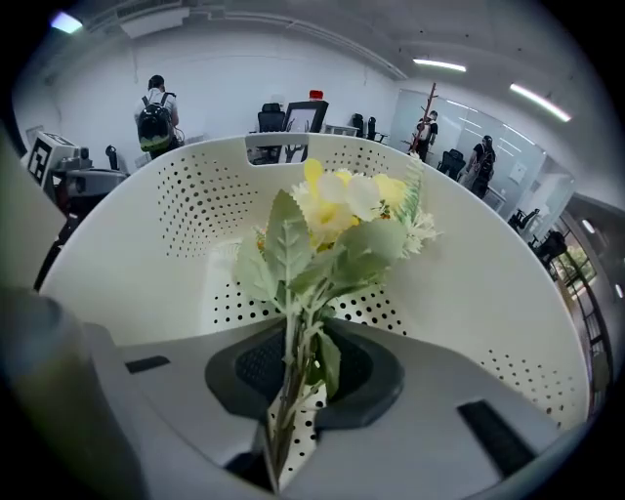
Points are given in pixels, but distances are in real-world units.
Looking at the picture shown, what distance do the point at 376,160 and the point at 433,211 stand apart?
9.8 centimetres

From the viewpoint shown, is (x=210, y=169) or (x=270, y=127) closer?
(x=210, y=169)

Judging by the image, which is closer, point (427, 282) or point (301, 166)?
point (427, 282)

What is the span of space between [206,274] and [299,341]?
155 mm

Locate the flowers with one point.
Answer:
(327, 226)

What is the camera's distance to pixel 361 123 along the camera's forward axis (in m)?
3.31

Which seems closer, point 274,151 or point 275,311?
point 275,311

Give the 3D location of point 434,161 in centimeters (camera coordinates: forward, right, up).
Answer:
(288.9, 328.2, 221.7)

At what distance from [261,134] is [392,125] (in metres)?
5.55

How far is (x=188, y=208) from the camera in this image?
14.6 cm

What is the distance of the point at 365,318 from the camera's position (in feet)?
0.49

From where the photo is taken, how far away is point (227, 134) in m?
2.29

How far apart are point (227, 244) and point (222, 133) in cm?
338.8

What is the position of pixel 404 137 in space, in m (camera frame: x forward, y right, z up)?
(3.281, 2.773, 3.162)

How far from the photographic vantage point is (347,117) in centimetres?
317.9

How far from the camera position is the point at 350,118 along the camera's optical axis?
322.7cm

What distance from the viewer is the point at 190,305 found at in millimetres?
123

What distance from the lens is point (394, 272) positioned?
0.526 feet

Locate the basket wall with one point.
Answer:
[167,210]
